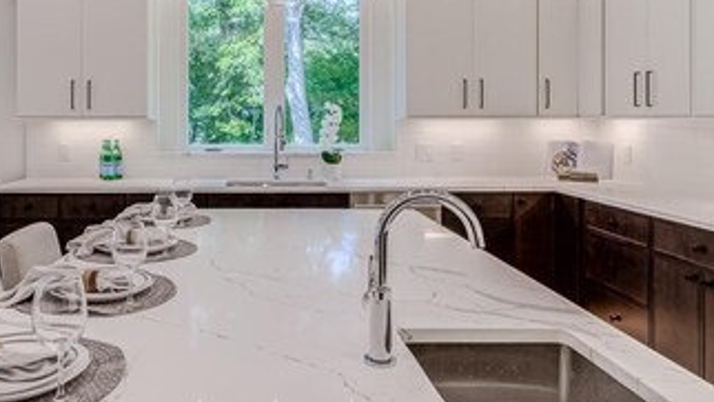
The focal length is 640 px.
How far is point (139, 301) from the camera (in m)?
1.465
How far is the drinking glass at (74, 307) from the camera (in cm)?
110.5
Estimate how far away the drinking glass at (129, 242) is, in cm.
182.2
